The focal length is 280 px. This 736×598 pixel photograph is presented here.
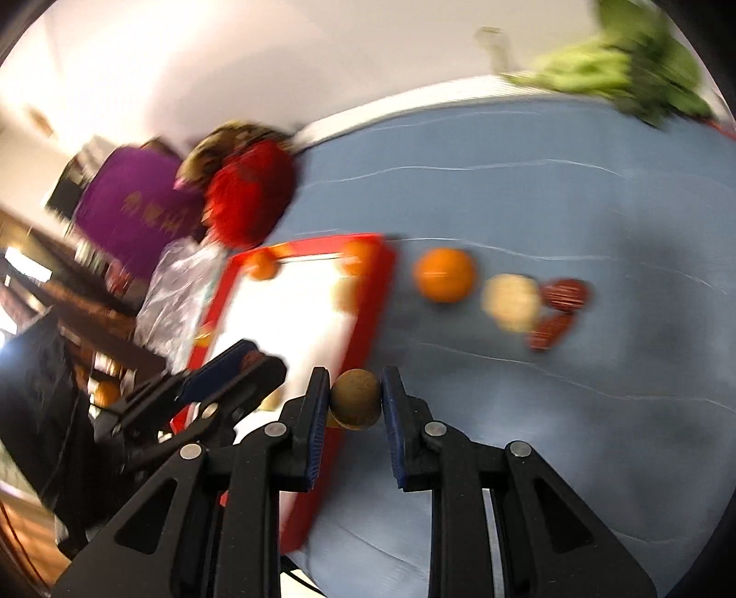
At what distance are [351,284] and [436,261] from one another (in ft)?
0.205

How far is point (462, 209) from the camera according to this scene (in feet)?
0.623

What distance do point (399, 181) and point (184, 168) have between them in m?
0.363

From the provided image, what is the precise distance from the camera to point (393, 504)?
14.1 centimetres

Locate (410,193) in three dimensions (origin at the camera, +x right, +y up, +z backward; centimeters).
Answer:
(4.9, 9.2, -22.6)

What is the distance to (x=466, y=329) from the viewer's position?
164mm

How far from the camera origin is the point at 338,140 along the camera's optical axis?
336 millimetres

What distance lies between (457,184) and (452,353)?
0.130 m

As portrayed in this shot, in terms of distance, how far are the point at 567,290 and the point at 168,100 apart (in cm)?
74.9

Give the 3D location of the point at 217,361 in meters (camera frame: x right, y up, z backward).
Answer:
(-0.084, -0.037, -0.157)

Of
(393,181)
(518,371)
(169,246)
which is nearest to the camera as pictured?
(518,371)

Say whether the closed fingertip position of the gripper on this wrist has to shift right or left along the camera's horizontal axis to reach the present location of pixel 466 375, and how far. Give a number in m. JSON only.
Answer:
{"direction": "right", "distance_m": 0.066}

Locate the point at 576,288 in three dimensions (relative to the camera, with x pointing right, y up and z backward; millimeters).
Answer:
(118, 7, -116)

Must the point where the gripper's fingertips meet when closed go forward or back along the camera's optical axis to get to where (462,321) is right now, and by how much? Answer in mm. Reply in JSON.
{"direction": "forward", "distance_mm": 39}

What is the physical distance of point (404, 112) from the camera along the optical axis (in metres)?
0.265

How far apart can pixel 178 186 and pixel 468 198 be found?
444 millimetres

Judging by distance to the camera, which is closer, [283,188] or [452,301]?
[452,301]

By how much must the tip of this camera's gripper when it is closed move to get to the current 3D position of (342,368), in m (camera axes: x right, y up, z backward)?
(-0.008, -0.007, -0.049)

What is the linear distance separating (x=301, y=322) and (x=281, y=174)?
215 millimetres

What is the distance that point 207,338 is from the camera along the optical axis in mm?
351

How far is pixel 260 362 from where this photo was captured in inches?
5.61

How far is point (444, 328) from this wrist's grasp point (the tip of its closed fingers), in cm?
7.5

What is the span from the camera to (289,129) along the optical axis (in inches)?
17.98

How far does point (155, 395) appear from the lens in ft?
0.446

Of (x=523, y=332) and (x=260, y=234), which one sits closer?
(x=523, y=332)

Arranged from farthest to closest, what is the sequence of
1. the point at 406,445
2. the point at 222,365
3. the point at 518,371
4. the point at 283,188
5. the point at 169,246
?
the point at 169,246, the point at 283,188, the point at 222,365, the point at 518,371, the point at 406,445

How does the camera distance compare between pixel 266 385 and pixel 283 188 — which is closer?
pixel 266 385
